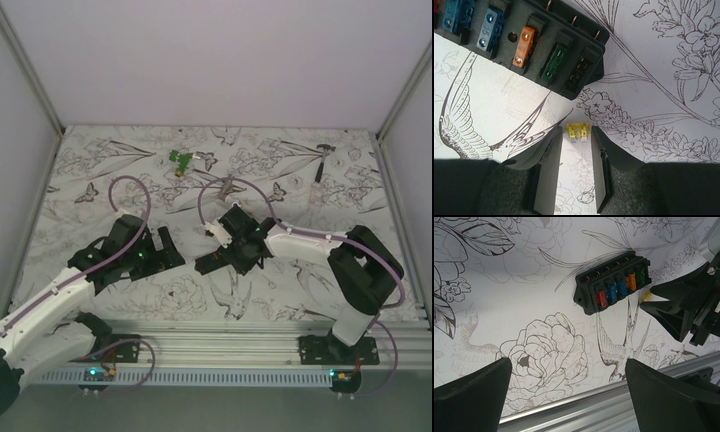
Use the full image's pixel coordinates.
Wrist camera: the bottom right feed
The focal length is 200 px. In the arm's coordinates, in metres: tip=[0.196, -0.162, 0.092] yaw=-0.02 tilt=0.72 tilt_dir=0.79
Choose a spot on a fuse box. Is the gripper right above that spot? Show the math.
Fuse box: pixel (612, 287)
Where the gripper would land: (523, 329)
Error right in the picture: about 0.095 m
Error up in the picture: about 0.044 m
Picture right, in the arm's axes = (cos(yaw), sin(yaw)) = (cos(-0.02), sin(-0.02)) = (1.000, -0.020)
Picture up, in the arm's axes = (-sin(yaw), cos(yaw)) = (0.020, 1.000)
Move = error right * picture right + error up * picture up = 0.095 * (1.000, -0.020) + 0.044 * (0.020, 1.000) = (0.096, 0.042) m
Target = tip + move = (0.196, -0.162) + (0.096, 0.042) = (0.292, -0.120) m
Length of the move = sqrt(0.096^2 + 0.042^2) = 0.105 m
Lined up (within 0.02 m)? 0.105 >= 0.02, so no
